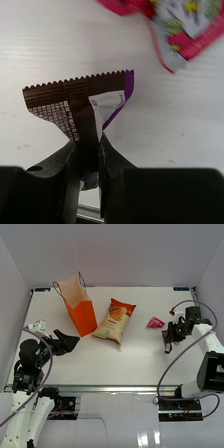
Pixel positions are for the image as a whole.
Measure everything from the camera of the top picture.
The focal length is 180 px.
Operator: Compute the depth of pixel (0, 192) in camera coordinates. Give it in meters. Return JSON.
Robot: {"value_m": 0.030}
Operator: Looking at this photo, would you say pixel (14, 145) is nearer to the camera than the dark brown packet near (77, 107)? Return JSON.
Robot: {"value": false}
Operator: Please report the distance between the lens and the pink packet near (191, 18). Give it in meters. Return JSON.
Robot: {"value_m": 0.116}
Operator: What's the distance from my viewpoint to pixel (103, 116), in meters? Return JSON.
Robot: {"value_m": 0.119}
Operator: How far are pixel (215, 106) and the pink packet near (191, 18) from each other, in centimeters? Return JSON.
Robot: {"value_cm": 7.5}
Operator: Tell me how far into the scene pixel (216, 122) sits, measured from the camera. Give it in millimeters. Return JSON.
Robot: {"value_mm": 163}
